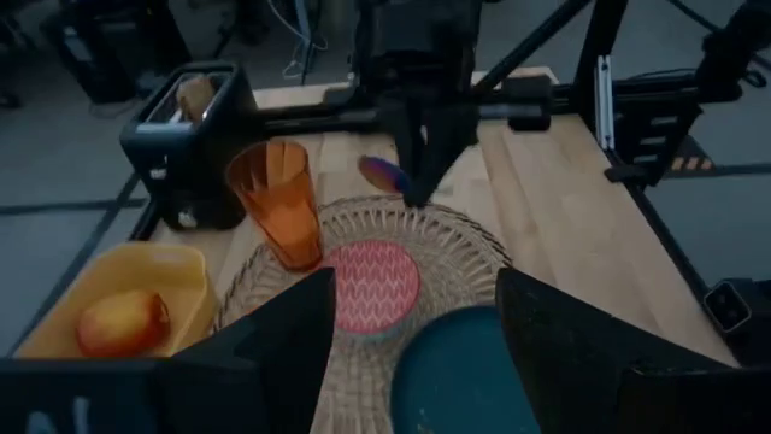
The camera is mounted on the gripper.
Must the jaws be moved left so they line up with the pink bowl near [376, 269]? Format: JSON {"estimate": true}
Compute the distance along the gripper's forward axis from the finger tips to the pink bowl. [cm] Format: JSON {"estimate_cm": 30.2}
Determine if the placemat near [455, 251] is positioned left of the end effector. Format: JSON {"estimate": false}
Give me the fingertip distance to the translucent orange cup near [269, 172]. [cm] Format: JSON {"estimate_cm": 40.4}
